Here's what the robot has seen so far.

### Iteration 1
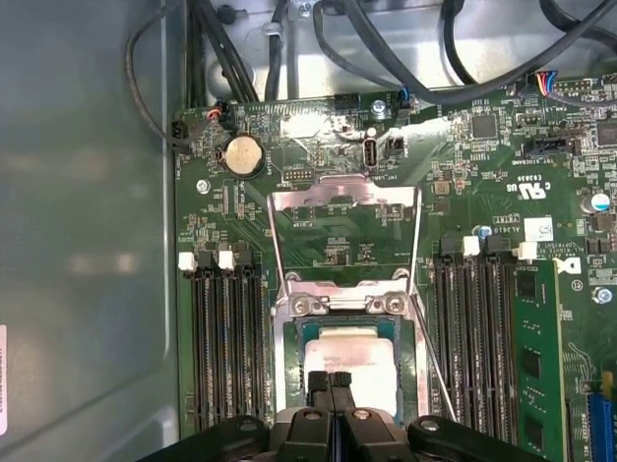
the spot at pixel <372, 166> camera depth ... 0.200m
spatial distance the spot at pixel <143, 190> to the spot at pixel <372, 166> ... 0.113m

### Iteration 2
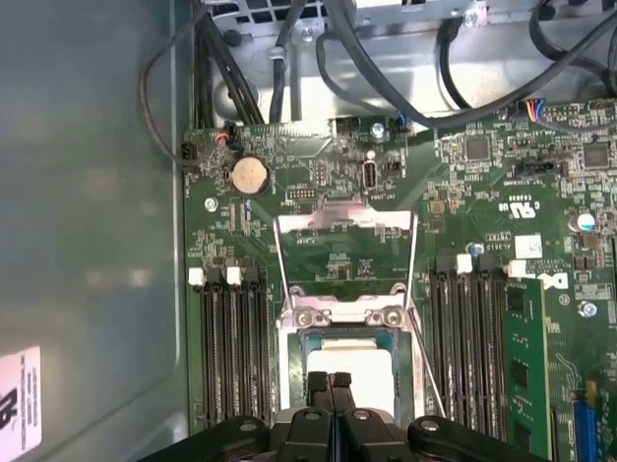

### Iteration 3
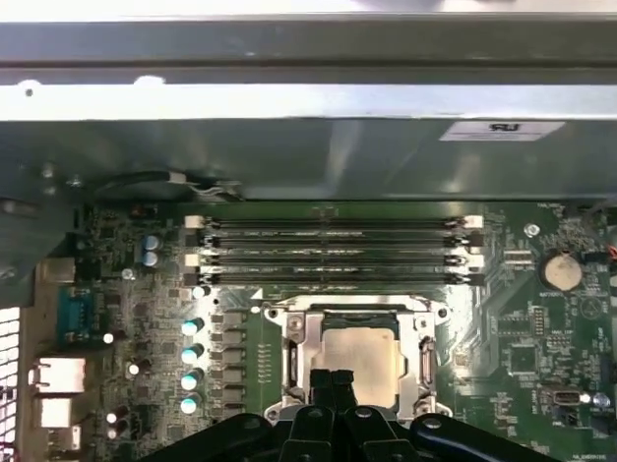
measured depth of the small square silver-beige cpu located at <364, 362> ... 0.207m

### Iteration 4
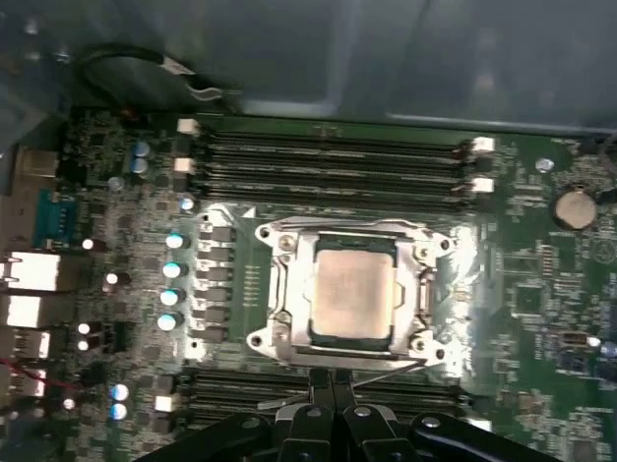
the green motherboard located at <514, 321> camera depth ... 0.201m
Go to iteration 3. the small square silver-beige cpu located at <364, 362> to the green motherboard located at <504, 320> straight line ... 0.083m

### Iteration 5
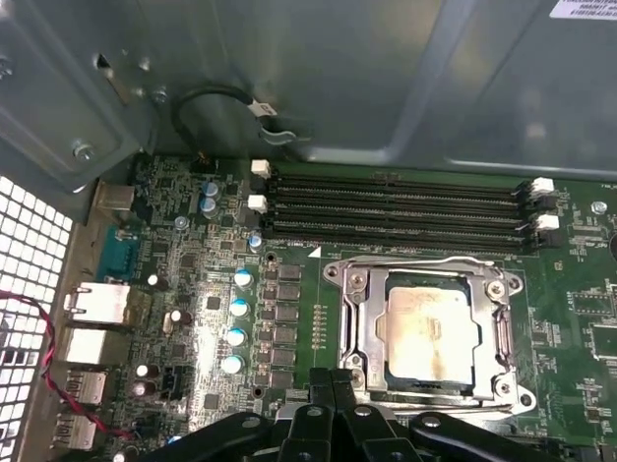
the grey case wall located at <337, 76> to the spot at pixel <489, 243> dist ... 0.118m
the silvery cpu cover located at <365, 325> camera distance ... 0.187m
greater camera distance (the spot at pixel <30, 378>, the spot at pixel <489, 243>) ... the spot at pixel <489, 243>
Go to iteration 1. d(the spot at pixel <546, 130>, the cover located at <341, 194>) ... 0.105m
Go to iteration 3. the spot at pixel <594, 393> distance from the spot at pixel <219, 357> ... 0.209m
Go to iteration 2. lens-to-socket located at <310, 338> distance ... 0.205m
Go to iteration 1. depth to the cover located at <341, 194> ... 0.201m
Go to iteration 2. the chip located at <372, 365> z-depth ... 0.197m
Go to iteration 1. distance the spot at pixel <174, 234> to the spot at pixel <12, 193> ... 0.102m
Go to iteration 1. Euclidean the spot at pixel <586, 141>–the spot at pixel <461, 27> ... 0.089m
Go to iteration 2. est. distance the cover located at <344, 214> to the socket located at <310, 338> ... 0.068m
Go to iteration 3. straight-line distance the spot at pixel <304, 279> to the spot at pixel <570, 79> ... 0.163m
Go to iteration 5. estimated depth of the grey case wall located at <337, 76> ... 0.162m
